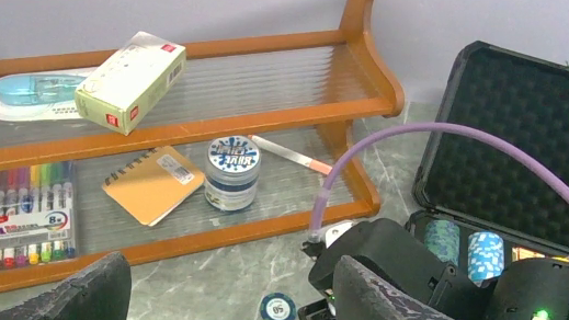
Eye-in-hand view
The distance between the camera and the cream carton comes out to 42.9 centimetres.
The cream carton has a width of 6.1 centimetres.
